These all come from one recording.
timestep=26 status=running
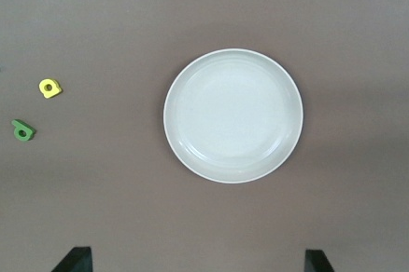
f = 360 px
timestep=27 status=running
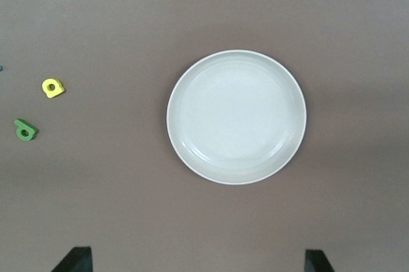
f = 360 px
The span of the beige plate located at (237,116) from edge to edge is 19.9cm.
